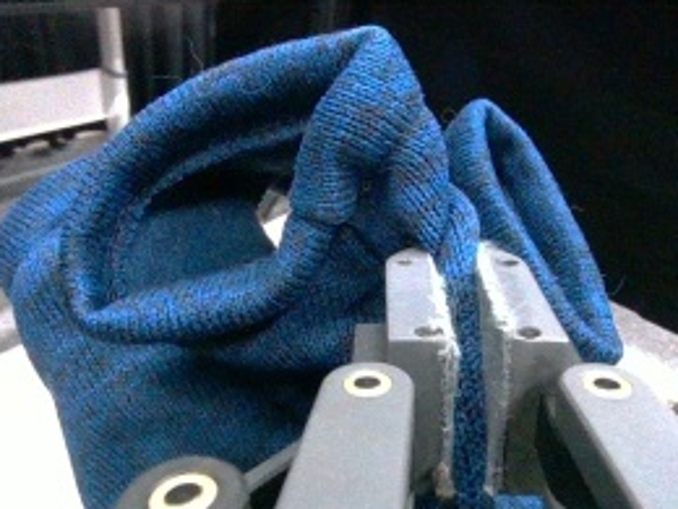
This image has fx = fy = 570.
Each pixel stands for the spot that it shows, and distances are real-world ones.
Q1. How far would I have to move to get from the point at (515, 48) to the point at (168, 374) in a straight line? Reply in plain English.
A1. The 3D distance between the point at (515, 48) and the point at (168, 374) comes to 161.6 centimetres.

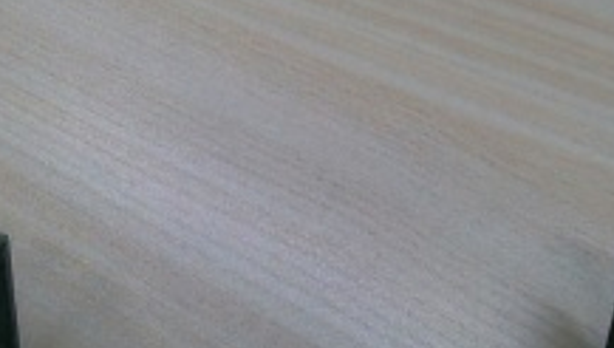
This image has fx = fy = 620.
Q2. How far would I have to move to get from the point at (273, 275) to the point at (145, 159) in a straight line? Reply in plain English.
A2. The 3D distance between the point at (273, 275) and the point at (145, 159) comes to 3.3 centimetres.

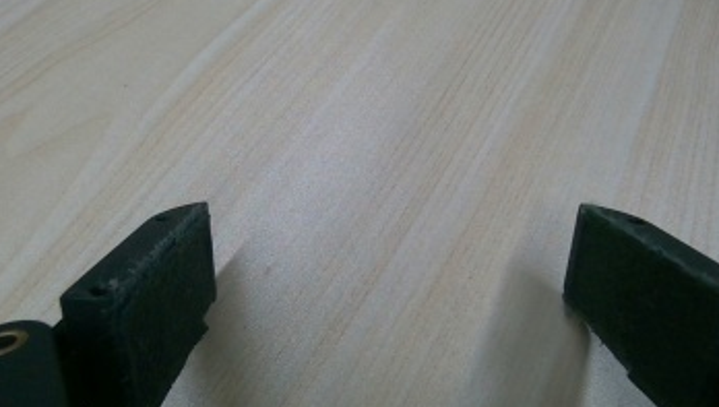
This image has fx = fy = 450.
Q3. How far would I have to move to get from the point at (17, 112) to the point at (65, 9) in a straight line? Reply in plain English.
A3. The 3D distance between the point at (17, 112) and the point at (65, 9) comes to 4.3 centimetres.

